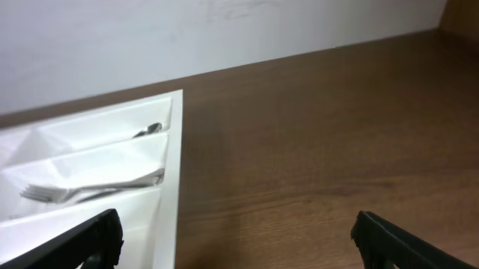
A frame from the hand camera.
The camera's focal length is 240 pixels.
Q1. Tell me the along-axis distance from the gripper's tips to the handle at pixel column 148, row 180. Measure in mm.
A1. 210 millimetres.

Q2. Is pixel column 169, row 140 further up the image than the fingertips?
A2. Yes.

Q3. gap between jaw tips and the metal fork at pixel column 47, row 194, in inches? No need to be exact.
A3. 15 inches.

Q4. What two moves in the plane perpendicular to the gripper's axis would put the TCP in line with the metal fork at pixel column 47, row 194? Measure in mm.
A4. Left 273 millimetres, down 151 millimetres.

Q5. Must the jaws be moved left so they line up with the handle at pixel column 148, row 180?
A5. Yes.

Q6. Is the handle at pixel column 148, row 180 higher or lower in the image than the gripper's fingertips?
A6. Higher.

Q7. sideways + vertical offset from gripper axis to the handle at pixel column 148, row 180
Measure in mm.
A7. Left 126 millimetres, down 131 millimetres.

